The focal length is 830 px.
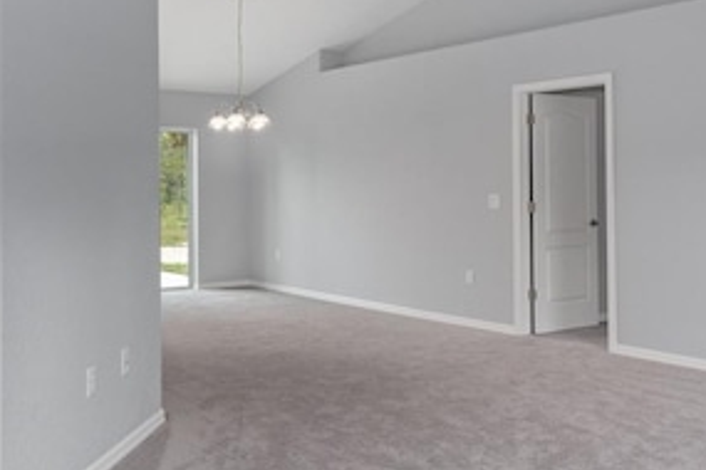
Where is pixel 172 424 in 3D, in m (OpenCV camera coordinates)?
(-0.96, 0.99, 4.37)

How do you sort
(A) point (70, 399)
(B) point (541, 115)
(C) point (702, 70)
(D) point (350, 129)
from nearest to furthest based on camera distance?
(A) point (70, 399)
(C) point (702, 70)
(B) point (541, 115)
(D) point (350, 129)

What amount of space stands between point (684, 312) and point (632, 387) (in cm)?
91

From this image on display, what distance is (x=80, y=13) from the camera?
335 centimetres

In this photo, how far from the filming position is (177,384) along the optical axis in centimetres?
523

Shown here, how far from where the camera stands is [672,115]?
19.4 feet

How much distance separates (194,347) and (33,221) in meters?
3.51

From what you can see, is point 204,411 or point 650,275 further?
point 650,275

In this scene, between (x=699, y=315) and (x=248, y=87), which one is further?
(x=248, y=87)

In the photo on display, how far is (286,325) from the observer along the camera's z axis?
7395mm

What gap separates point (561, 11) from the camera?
6933 millimetres

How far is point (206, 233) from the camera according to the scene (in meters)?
9.85

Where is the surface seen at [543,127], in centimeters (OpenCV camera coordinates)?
(157, -91, 705)

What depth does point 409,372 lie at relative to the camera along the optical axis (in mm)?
5678

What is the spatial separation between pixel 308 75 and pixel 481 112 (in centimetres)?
252

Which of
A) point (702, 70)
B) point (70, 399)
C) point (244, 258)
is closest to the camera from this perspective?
point (70, 399)

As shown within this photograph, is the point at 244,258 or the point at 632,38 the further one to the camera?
the point at 244,258

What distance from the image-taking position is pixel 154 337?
429 centimetres

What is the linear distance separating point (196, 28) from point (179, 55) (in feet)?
2.46

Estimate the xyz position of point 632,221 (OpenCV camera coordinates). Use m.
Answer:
(2.00, -0.11, 6.20)

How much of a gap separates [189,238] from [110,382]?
6.19 m

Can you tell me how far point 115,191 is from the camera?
378 cm

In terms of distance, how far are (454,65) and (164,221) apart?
4258 millimetres
